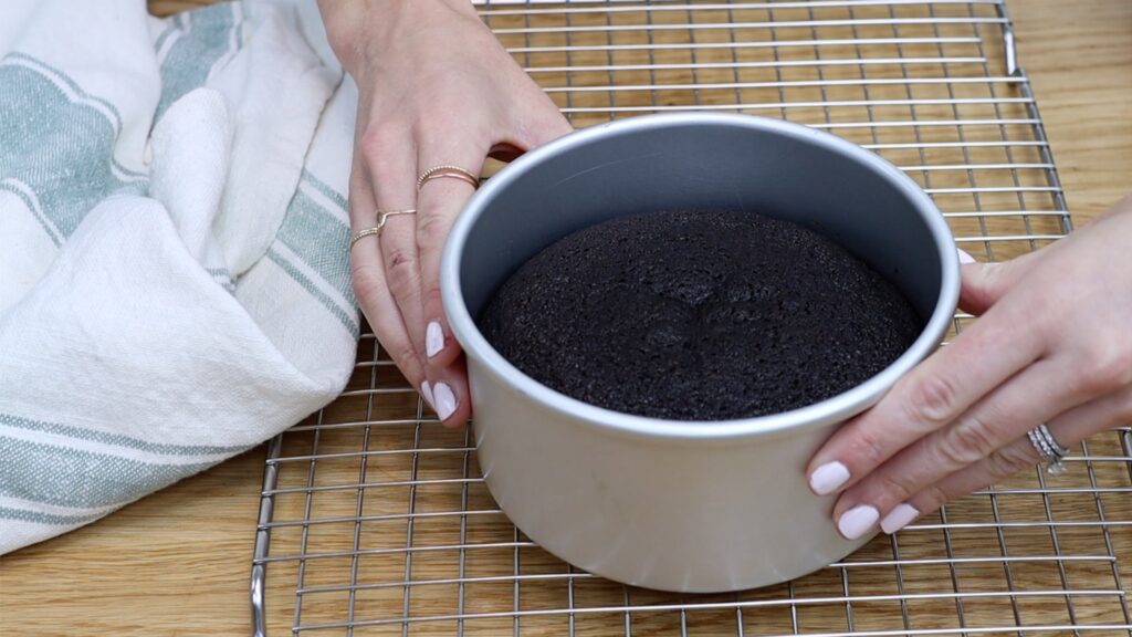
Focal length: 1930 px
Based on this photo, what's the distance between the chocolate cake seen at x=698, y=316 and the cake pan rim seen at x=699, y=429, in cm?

Approximately 6.5 centimeters

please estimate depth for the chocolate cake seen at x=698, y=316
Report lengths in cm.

Approximately 58.2 centimeters

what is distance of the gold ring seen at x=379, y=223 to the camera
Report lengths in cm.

Approximately 66.5 centimeters

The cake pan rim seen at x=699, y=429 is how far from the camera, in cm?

Approximately 52.4 centimeters

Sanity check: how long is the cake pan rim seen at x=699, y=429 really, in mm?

Approximately 146 millimeters

